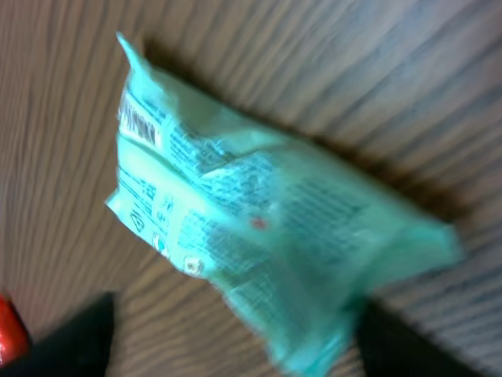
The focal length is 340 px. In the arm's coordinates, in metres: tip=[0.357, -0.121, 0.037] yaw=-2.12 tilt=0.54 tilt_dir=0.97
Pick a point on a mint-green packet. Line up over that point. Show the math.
Mint-green packet: pixel (267, 220)
Where the gripper would land: (266, 273)
Error right in the image ~ -0.002 m
Error up in the image ~ 0.018 m
Image right, in the arm's axes = (cos(yaw), sin(yaw)) = (cos(-2.12), sin(-2.12)) = (-0.522, -0.853)
Image up, in the arm's axes = (-sin(yaw), cos(yaw)) = (0.853, -0.522)
Move = error right * image right + error up * image up = -0.002 * (-0.522, -0.853) + 0.018 * (0.853, -0.522) = (0.016, -0.008) m
Goal = tip + move = (0.357, -0.121) + (0.016, -0.008) = (0.373, -0.129) m
Distance to move = sqrt(0.016**2 + (-0.008)**2) = 0.018 m
Lined up already (within 0.02 m)? 0.018 < 0.02, so yes
